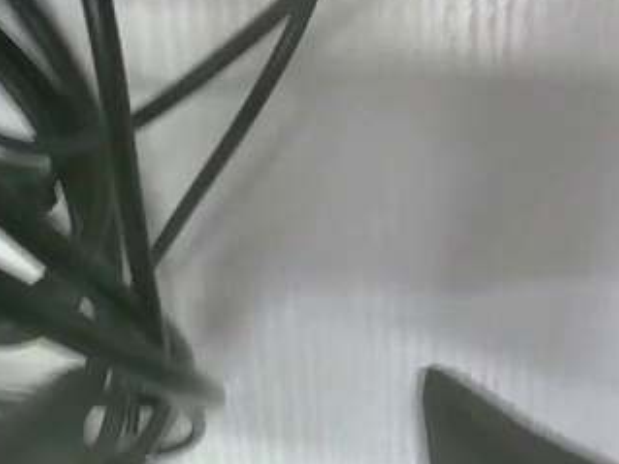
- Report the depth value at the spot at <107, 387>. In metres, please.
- Looks like 0.184 m.
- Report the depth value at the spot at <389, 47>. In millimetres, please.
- Depth: 153 mm.
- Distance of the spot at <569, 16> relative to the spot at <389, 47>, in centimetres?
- About 3.3 cm, straight-line.
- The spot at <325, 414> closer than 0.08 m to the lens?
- No
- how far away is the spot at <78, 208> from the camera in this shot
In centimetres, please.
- Roughly 16.4 cm from the viewpoint.
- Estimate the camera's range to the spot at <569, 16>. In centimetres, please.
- Approximately 14.2 cm.
